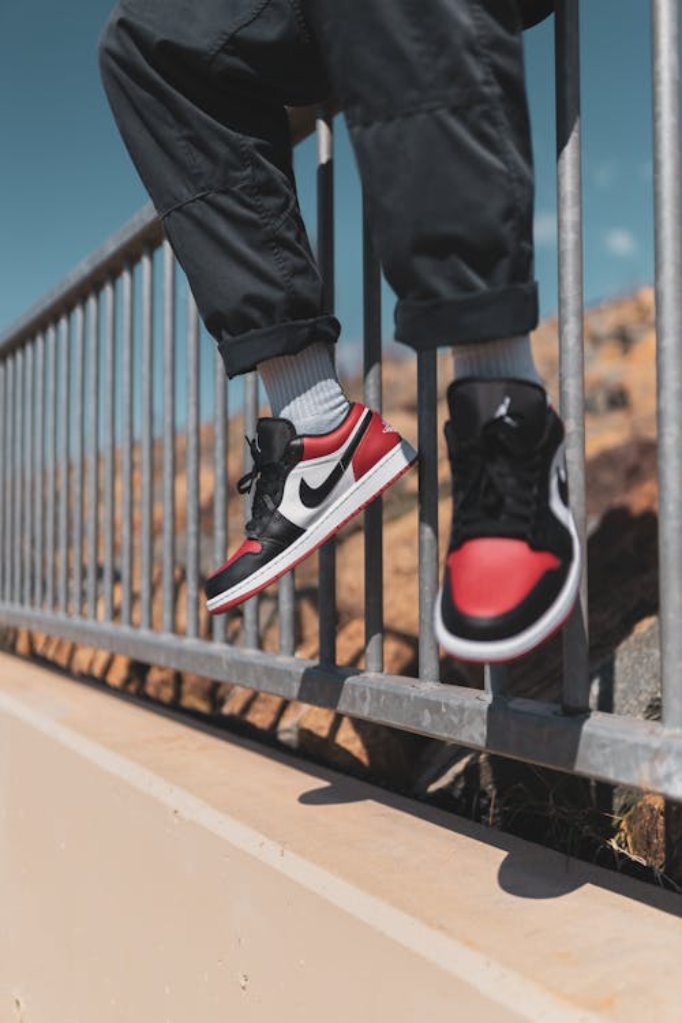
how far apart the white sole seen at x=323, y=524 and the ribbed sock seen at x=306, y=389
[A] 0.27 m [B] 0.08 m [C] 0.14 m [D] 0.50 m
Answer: C
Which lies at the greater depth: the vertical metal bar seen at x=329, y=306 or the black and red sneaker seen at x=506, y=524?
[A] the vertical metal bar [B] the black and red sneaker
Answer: A
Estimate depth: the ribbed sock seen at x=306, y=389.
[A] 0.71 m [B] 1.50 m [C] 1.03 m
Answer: B
